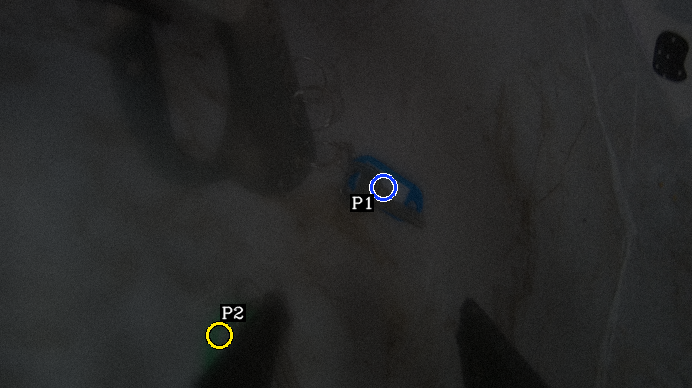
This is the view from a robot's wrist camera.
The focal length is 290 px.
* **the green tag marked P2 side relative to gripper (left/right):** left
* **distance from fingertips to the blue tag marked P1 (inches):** 3.0
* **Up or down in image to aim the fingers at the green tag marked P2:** down
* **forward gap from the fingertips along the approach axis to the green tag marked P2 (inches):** 0.7
